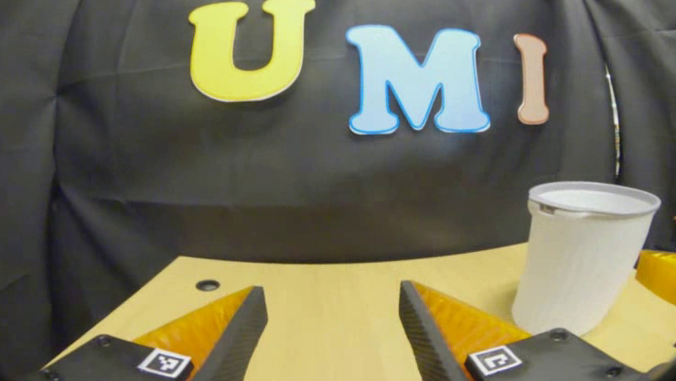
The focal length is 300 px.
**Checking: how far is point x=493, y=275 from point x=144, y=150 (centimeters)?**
98.5 cm

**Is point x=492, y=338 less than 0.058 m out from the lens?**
No

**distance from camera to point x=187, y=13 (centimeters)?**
59.8 cm

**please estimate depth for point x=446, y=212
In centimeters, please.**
76.6 cm

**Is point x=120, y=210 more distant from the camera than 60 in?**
No

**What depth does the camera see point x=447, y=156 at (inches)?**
28.9 in

